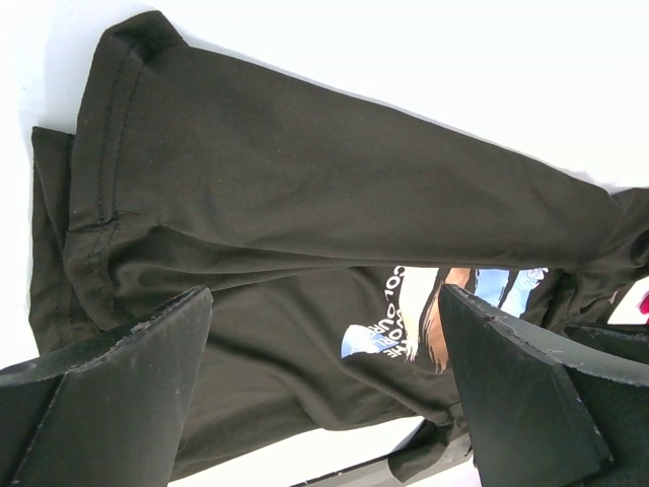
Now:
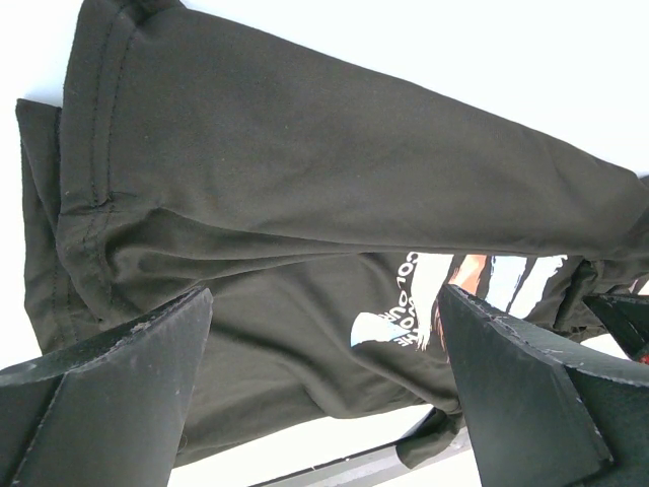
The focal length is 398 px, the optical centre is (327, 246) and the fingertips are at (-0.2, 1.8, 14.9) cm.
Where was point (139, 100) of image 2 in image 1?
[145, 128]
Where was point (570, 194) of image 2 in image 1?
[546, 210]
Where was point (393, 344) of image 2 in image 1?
[383, 355]
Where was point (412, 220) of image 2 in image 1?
[398, 236]
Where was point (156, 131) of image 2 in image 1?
[159, 155]
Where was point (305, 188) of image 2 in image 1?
[297, 206]
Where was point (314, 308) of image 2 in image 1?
[306, 321]
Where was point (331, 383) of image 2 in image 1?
[322, 394]
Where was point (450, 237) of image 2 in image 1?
[435, 252]
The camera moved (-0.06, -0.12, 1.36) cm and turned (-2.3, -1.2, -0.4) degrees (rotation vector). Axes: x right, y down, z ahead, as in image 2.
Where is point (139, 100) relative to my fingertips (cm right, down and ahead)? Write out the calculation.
Same point in image 1: (145, 128)
Lens distortion: small
With the camera's turn undone = (145, 128) rotated by (2.3, 1.2, 0.4) degrees = (154, 110)
Parallax in x = 154 - 139 = 15 px
Pixels from centre = 154 - 327 = -173 px
Depth = (focal length * move right - pixels from centre * move ahead) / parallax = (398 * (-0.06) - (-173) * 1.36) / 15 = (-23.88 - (-235.28)) / 15 = 211.4 / 15 = 14.1 cm
Right of the camera = (x - centre x) * depth / focal length = (139 - 327) * 14.1 / 398 = -6.7 cm
Down from the camera = (y - centre y) * depth / focal length = (100 - 246) * 14.1 / 398 = -5.2 cm
From the fingertips = (right, down, depth) - fingertips = (-6.7, -5.2, 14.1) - (-0.2, 1.8, 14.9) = (-6.5, -7.0, -0.8) cm
Between the fingers? no
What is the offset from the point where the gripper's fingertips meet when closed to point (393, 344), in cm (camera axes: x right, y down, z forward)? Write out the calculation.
Same point in image 1: (383, 355)
Lens distortion: small
With the camera's turn undone = (383, 355) rotated by (2.3, 1.2, 0.4) degrees = (390, 339)
Parallax in y = 339 - 344 = -5 px, too small to triangulate
Estimated depth ≈ 35.1 cm
Right of the camera = (x - centre x) * depth / focal length = (393 - 327) * 35.1 / 398 = 5.8 cm
Down from the camera = (y - centre y) * depth / focal length = (344 - 246) * 35.1 / 398 = 8.6 cm
From the fingertips = (right, down, depth) - fingertips = (5.8, 8.6, 35.1) - (-0.2, 1.8, 14.9) = (6.0, 6.8, 20.2) cm
Between the fingers? no
